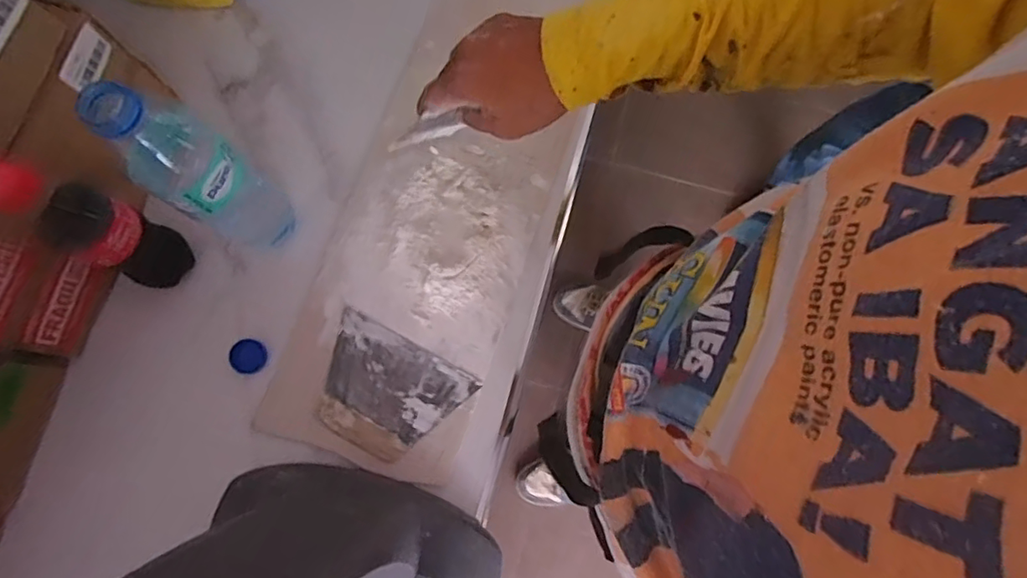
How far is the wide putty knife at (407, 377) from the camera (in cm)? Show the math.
Opposite edges: (342, 310), (481, 387)
Actual size parallel to the image plane ≈ 14.6 cm
Size in the image = √((481 - 342)² + (387 - 310)²) = 159 px
Focal length ≈ 570 px
Depth = focal length · actual size / size in the image = 570 · 14.6 / 159 = 52.3 cm
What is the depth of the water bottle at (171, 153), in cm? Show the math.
Opposite edges: (84, 87), (288, 238)
Actual size parallel to the image plane ≈ 19.6 cm
Size in the image = √((288 - 84)² + (238 - 87)²) = 254 px
Depth = focal length · actual size / size in the image = 570 · 19.6 / 254 = 44.0 cm
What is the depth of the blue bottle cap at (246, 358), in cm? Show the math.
Opposite edges: (228, 356), (268, 356)
Actual size parallel to the image plane ≈ 3.7 cm
Size in the image = 268 - 228 = 40 px
Depth = focal length · actual size / size in the image = 570 · 3.7 / 40 = 52.7 cm
